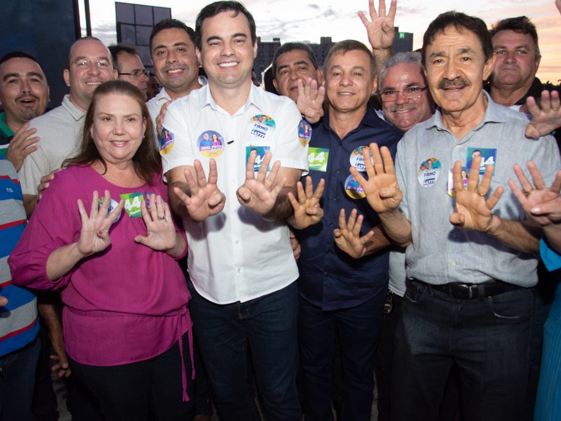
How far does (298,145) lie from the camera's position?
87.9 inches

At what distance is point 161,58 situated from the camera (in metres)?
3.32

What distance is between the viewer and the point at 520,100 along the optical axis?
3106 mm

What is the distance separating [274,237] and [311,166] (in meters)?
0.55

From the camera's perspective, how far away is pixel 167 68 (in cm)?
325

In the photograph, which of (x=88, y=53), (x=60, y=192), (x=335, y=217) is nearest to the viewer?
(x=60, y=192)

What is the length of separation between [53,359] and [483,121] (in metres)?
2.82

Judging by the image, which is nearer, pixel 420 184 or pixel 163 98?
pixel 420 184

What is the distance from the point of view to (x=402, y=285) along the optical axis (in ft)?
8.41

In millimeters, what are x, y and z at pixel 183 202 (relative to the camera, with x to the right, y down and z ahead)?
(-476, -39, 2062)

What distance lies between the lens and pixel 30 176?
102 inches

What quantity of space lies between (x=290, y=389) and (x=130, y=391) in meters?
0.86

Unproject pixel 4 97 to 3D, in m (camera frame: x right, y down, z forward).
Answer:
(-2.09, -0.85, 3.21)

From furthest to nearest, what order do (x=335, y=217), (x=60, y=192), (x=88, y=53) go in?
1. (x=88, y=53)
2. (x=335, y=217)
3. (x=60, y=192)

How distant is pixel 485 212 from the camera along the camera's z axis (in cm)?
172

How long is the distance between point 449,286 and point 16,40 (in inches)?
235

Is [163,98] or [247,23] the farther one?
[163,98]

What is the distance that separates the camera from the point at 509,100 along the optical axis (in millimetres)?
3161

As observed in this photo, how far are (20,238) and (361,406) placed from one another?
7.11 feet

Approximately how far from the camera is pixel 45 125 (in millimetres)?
2721

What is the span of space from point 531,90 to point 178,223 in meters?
2.76

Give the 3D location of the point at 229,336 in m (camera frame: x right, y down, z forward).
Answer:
(-0.28, 0.70, 2.33)

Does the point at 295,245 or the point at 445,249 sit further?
the point at 295,245
